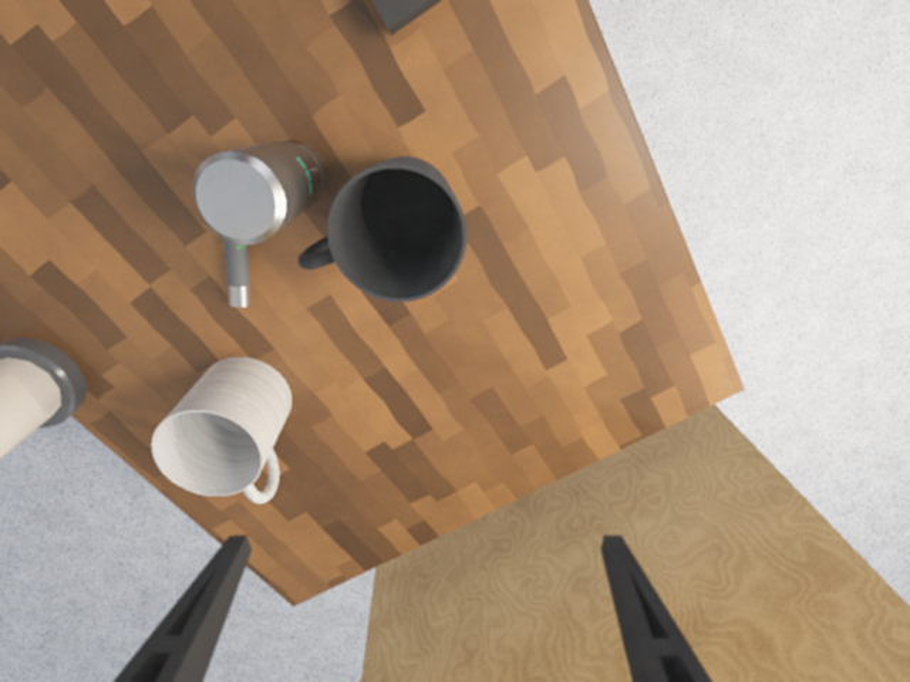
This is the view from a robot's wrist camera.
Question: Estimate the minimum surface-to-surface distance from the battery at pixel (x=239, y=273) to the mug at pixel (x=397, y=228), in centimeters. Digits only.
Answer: 6.7

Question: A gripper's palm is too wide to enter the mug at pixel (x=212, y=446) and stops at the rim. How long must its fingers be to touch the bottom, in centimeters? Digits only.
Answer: 8.9

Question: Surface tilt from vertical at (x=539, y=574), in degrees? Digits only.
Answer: 0

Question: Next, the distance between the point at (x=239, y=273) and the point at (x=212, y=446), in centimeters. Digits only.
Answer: 17.6

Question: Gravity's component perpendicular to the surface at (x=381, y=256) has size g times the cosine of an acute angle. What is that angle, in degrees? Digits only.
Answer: 88

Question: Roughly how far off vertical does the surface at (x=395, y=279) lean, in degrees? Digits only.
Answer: 2

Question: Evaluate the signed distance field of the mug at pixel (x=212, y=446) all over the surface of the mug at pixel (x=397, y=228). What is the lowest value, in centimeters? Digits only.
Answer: 13.5

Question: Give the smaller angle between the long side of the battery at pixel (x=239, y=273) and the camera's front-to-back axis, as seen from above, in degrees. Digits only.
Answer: 12

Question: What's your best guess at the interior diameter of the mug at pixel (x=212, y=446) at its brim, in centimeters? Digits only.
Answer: 8.6

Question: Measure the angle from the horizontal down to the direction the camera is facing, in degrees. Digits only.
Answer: 65

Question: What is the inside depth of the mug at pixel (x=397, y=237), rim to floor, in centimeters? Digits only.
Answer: 10.8

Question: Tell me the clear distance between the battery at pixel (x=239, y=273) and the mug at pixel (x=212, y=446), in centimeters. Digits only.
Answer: 5.8

